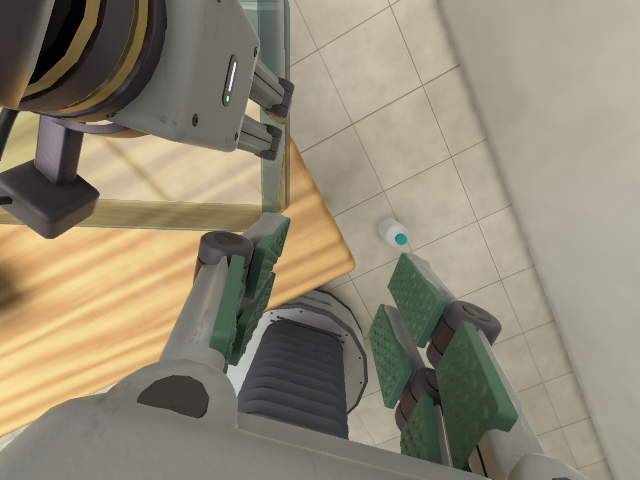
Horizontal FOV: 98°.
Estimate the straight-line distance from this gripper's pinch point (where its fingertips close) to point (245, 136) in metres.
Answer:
0.102

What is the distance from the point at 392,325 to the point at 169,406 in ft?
0.356

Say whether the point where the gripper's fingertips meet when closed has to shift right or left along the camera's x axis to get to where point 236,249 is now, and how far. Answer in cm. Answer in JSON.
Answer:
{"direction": "left", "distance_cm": 2.9}

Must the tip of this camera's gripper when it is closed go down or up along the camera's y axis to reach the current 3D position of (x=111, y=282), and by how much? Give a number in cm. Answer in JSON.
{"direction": "down", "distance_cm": 5.2}

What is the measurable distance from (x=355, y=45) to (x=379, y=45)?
9.1 cm

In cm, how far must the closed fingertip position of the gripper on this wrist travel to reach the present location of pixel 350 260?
35.7

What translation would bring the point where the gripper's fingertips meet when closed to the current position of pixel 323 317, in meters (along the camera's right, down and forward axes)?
(0.008, 0.265, 0.910)

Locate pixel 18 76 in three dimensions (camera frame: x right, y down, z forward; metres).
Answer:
(-0.058, -0.031, 0.053)

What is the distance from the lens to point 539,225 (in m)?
1.057

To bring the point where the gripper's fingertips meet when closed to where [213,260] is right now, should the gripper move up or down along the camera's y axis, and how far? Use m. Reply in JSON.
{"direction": "up", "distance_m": 0.019}

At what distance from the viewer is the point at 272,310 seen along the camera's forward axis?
3.405 feet

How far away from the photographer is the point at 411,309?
0.353ft

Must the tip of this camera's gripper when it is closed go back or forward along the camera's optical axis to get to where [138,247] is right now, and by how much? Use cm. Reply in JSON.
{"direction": "forward", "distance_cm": 36.0}

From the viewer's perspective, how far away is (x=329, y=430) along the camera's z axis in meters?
0.660

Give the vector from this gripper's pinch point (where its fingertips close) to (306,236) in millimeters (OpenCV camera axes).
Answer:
(-28, -31, 345)

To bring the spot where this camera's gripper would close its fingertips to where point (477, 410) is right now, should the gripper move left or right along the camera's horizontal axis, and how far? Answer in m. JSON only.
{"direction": "right", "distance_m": 0.028}

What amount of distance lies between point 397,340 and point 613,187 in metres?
0.936

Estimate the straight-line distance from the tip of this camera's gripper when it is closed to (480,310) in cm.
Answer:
5.9

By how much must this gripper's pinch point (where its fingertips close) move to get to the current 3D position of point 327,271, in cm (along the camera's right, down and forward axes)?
(0.8, 3.0, 35.8)

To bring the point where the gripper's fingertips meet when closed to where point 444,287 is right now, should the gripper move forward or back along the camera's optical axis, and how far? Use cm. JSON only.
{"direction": "back", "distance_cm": 2.2}
